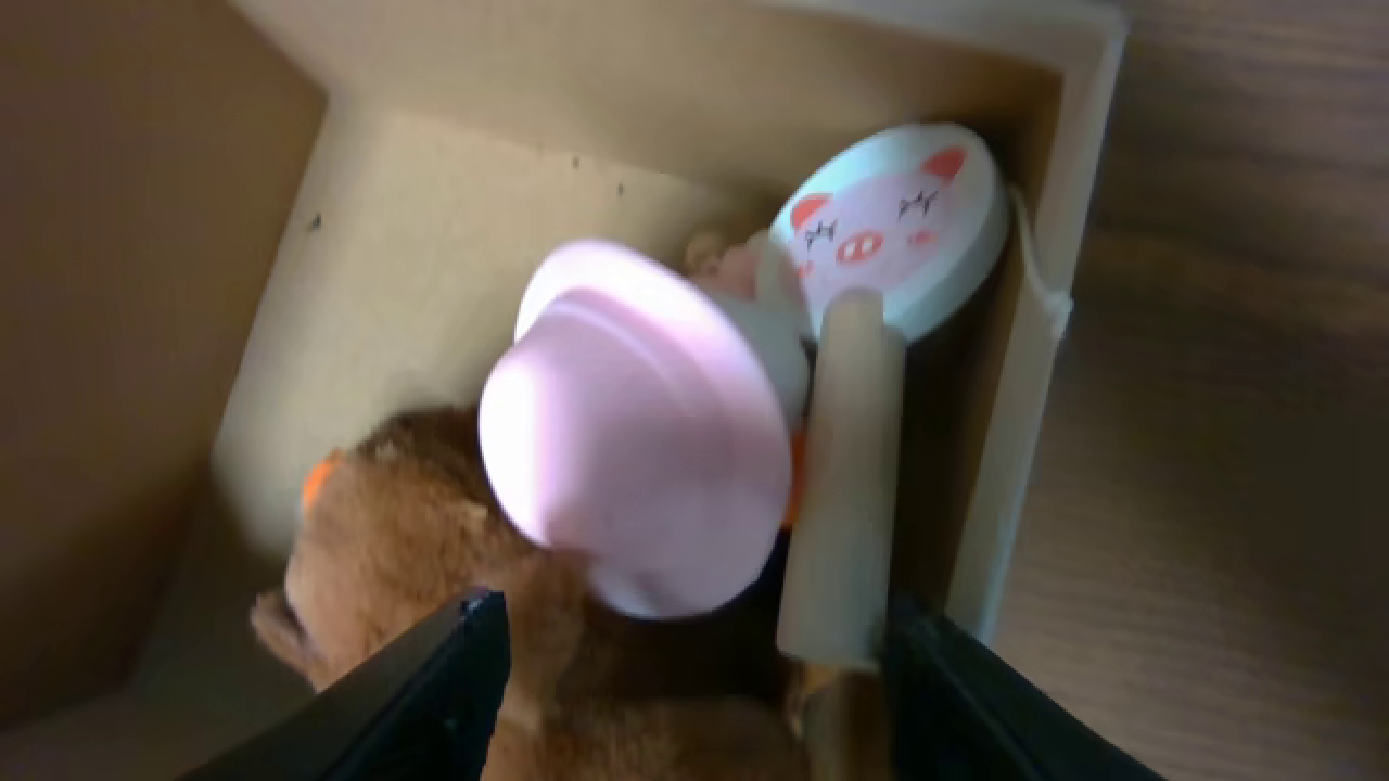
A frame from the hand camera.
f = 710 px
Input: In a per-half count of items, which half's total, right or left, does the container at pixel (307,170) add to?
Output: Left
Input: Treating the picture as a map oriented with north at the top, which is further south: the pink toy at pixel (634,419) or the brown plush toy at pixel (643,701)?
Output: The brown plush toy
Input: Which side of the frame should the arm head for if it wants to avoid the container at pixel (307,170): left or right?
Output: Right
